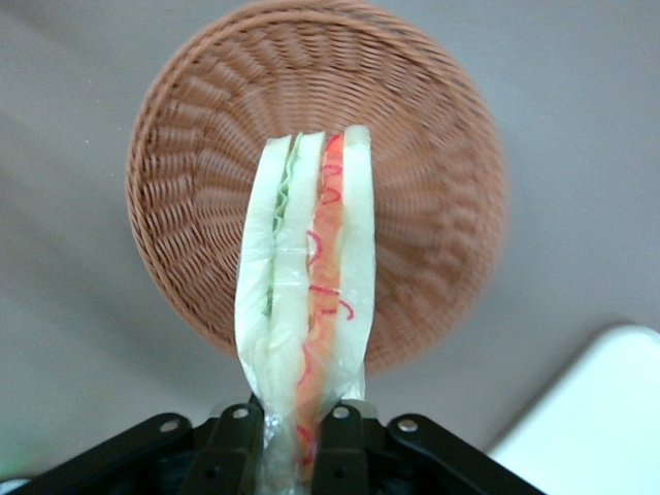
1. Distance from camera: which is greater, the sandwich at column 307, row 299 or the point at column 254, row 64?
point at column 254, row 64
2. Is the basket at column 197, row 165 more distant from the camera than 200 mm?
Yep
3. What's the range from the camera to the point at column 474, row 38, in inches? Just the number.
12.2
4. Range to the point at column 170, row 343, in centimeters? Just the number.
42.2
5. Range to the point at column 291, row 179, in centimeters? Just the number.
15.1
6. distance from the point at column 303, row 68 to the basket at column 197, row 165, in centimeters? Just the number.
12.4
